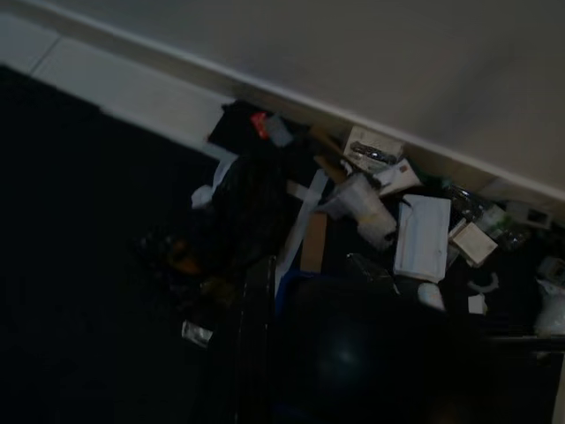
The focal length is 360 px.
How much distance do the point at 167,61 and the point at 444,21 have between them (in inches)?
23.24

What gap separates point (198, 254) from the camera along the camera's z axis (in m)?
0.672

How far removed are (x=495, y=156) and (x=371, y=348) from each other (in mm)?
708

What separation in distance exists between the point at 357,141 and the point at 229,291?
403mm

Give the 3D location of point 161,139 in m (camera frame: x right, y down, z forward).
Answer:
(-0.281, -0.167, 0.810)

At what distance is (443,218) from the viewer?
71.5 cm

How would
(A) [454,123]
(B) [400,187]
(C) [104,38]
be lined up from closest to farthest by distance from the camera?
(A) [454,123]
(B) [400,187]
(C) [104,38]

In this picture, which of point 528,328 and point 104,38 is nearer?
point 528,328

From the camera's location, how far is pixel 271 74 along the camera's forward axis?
72.6 cm

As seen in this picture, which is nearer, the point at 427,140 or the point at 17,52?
the point at 427,140

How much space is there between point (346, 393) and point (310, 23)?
610 millimetres

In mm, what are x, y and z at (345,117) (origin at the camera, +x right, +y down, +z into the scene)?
(124, -195, 735)

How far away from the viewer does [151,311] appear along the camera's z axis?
0.697 metres

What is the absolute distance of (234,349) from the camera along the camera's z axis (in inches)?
3.01

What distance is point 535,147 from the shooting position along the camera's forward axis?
606 millimetres

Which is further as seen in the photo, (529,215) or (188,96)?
(188,96)

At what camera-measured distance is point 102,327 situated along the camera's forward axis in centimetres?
68.4

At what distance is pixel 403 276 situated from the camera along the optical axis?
0.711 meters

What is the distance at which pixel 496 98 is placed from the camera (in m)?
0.555

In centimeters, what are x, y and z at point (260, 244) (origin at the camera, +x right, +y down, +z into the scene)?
(-4.6, 6.0, 68.3)

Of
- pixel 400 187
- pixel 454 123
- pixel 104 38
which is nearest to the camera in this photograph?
pixel 454 123

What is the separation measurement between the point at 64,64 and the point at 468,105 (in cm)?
89.3

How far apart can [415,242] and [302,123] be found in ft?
1.170
